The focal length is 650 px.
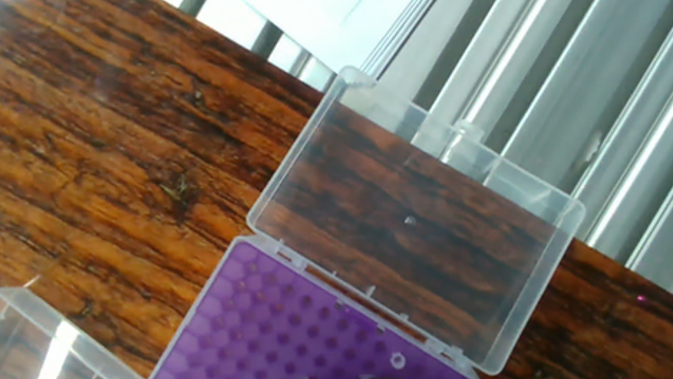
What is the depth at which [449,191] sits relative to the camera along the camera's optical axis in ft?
1.011

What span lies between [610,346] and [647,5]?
0.534 ft

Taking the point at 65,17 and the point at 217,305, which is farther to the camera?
the point at 65,17

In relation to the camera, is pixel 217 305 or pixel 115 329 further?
pixel 115 329

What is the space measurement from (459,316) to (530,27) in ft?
0.464

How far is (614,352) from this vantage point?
0.304 m

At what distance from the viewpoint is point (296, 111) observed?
1.030ft

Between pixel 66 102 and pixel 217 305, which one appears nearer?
pixel 217 305

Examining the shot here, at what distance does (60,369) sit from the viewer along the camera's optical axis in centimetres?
31.2

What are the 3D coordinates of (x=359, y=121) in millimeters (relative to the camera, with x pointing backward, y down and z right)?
(-311, -33, 11)

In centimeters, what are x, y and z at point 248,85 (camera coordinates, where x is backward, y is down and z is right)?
(-31.5, -5.0, -4.2)

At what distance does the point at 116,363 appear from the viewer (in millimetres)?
311

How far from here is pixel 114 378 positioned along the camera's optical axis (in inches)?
12.07

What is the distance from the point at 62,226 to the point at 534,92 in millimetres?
236

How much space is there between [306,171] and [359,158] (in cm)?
2.6

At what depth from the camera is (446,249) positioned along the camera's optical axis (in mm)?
308

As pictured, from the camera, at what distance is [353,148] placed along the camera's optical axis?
31.1cm
